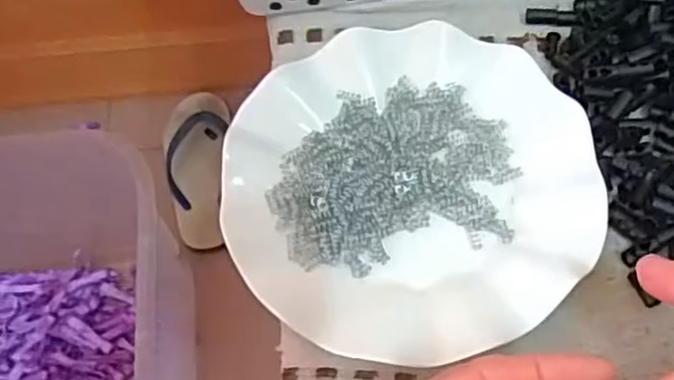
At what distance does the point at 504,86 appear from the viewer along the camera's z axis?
1.174 feet

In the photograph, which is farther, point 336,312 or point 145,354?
point 145,354

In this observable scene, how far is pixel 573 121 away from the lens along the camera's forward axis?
33.6 centimetres

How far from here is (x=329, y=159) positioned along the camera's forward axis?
35.2 cm

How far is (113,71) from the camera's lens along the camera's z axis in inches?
37.58

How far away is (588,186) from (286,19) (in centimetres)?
20.9

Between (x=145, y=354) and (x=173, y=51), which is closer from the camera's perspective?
(x=145, y=354)

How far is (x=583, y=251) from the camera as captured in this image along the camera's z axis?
305mm

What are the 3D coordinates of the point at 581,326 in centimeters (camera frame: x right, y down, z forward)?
(11.7, 6.5, 30.8)

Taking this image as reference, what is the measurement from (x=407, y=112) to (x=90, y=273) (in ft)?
2.03

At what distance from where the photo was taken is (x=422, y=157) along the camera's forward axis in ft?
1.15

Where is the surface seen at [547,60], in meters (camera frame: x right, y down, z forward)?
(0.122, -0.075, 0.376)

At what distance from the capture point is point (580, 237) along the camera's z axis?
31.0 centimetres

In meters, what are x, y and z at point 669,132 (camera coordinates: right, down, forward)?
(0.178, -0.031, 0.341)

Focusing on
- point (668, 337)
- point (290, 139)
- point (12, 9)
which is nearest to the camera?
point (668, 337)

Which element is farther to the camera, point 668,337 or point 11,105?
point 11,105

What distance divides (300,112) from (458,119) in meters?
0.09

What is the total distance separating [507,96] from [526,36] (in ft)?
0.17

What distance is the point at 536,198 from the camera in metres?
0.33

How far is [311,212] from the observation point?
0.34 m

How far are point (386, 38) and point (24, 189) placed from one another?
30.97 inches

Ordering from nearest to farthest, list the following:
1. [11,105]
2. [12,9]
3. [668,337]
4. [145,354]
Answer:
[668,337], [145,354], [12,9], [11,105]

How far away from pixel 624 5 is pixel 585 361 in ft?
0.74
